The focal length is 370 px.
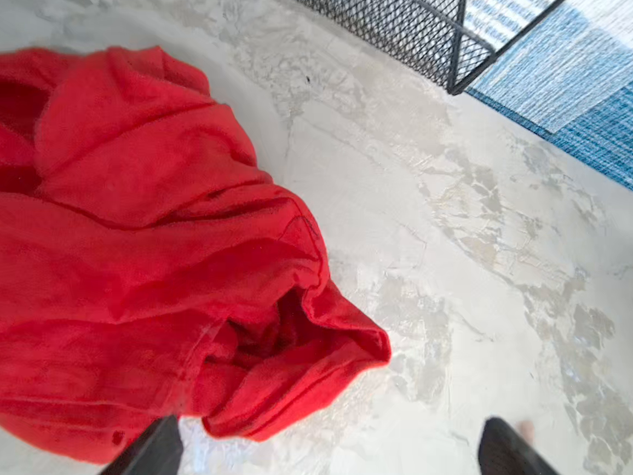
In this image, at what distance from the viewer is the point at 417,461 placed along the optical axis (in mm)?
261

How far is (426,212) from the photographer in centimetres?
32.7

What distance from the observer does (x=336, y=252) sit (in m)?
0.283

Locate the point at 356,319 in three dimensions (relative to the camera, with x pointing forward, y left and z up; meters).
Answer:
(0.208, -0.023, -0.043)

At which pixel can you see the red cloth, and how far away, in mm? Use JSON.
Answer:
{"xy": [79, 253], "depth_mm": 155}

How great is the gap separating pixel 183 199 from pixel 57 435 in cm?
10.7

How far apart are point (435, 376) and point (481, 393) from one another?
46mm

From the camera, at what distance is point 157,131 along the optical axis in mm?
166

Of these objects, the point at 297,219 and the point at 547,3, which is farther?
the point at 547,3

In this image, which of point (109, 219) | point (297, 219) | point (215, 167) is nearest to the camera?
point (109, 219)

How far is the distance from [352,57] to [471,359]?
276 mm

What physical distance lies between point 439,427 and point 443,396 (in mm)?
20

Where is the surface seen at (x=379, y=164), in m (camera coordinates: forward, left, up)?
(0.323, -0.056, 0.061)

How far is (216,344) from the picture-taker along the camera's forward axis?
181 mm

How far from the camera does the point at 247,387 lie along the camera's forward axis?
6.62 inches

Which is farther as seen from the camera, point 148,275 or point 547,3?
point 547,3

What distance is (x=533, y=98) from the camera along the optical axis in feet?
1.358

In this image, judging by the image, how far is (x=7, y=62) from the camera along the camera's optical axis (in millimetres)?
212
